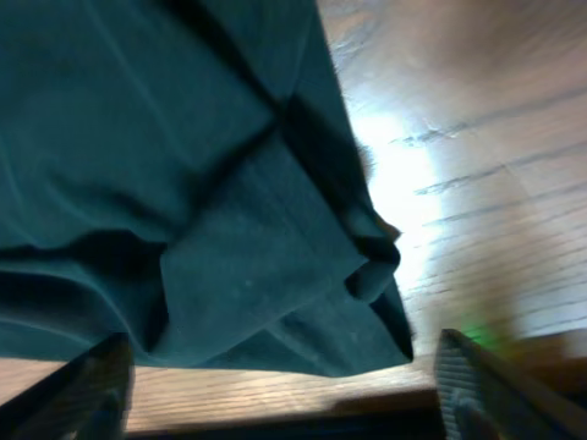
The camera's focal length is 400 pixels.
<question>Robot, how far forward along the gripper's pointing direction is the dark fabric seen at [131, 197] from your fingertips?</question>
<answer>10.9 centimetres</answer>
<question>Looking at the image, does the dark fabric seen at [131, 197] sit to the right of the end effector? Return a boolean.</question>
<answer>false</answer>
